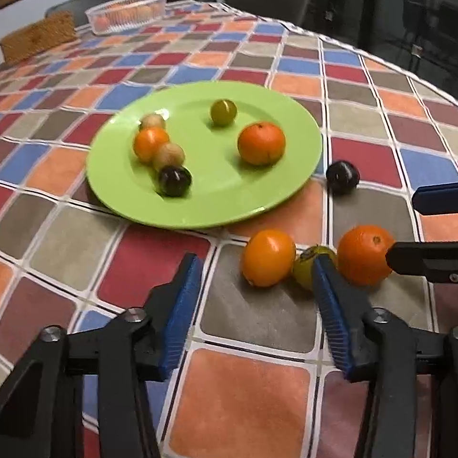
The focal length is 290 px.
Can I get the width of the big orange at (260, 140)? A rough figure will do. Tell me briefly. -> The big orange at (260, 140) measures 0.04 m across.
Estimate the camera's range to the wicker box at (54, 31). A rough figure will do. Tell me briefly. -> Seen from the camera, the wicker box at (54, 31) lies at a depth of 0.63 m.
